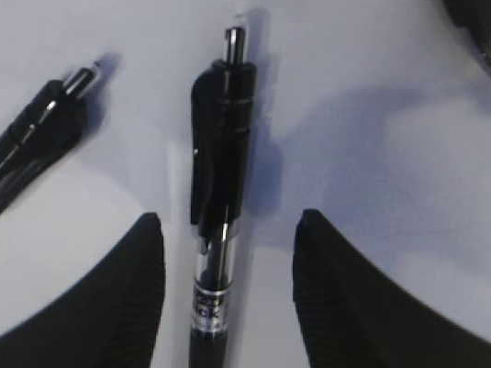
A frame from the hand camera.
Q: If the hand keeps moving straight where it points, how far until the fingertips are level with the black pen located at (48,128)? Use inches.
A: ~0.3 inches
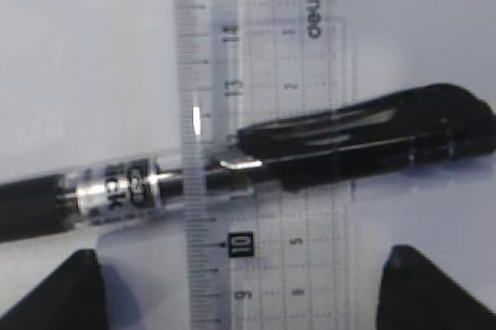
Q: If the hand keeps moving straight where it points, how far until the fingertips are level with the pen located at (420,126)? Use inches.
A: ~0.3 inches
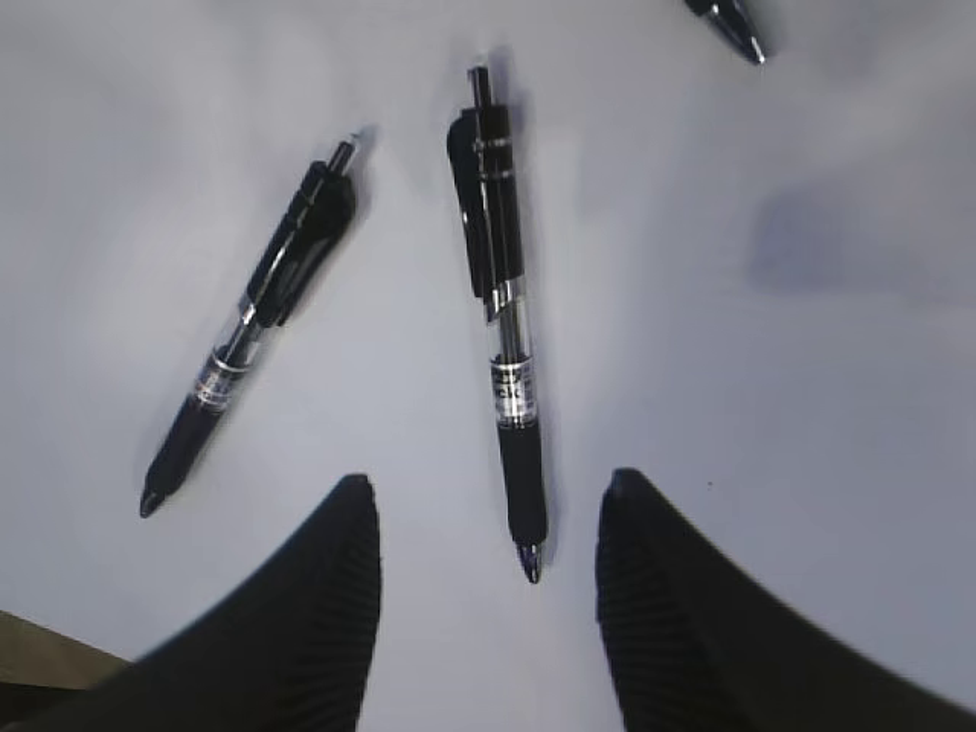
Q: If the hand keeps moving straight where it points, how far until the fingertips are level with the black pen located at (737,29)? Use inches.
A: ~2.9 inches
